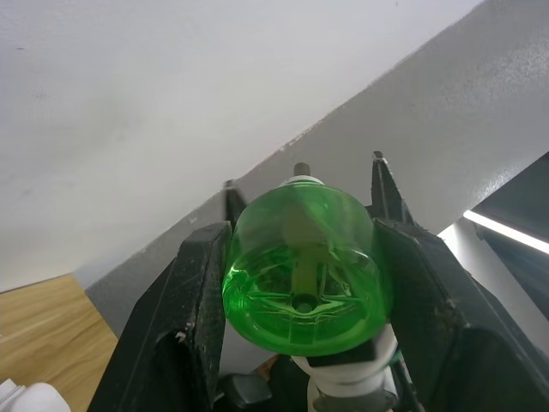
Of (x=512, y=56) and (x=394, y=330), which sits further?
(x=512, y=56)

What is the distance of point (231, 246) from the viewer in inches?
3.74

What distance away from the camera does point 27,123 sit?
8.22 inches

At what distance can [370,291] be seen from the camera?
81 mm

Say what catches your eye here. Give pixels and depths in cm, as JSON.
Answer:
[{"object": "green liquid bottle", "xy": [302, 267], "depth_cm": 8.2}]

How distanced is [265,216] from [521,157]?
38.89 inches

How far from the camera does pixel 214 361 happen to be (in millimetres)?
74

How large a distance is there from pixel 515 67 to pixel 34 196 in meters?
0.933

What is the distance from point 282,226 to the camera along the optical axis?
0.088 meters

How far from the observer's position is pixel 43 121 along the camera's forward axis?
0.715 ft

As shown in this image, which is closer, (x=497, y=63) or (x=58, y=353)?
(x=58, y=353)

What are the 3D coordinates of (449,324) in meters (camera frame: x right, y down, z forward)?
(0.031, 0.021, 0.060)

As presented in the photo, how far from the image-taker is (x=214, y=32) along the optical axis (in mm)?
263

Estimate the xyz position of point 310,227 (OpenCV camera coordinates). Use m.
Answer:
(0.009, 0.005, 0.085)

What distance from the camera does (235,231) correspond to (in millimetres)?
104

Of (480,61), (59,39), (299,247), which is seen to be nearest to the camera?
(299,247)

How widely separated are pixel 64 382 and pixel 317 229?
0.458 meters

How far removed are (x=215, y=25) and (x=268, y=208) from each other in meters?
0.214
